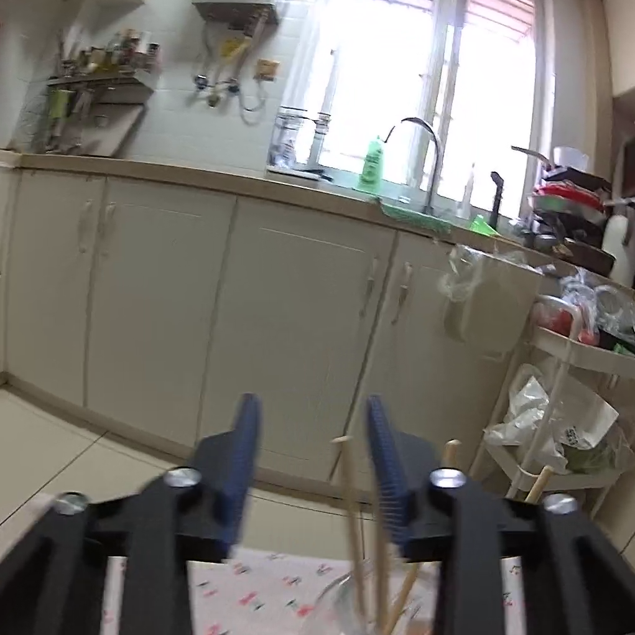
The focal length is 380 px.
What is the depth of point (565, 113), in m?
1.27
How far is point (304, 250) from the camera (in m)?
0.87
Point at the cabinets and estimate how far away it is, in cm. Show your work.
Pixel: (282, 308)
Edge pixels: (212, 331), (360, 364)
Size in the image = sqrt((360 - 212)^2 + (364 - 331)^2) = 152 px
True size: about 36.7 cm
Distance = focal length * true size / size in the image = 380 * 36.7 / 152 = 91.8 cm
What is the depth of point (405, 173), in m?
1.47
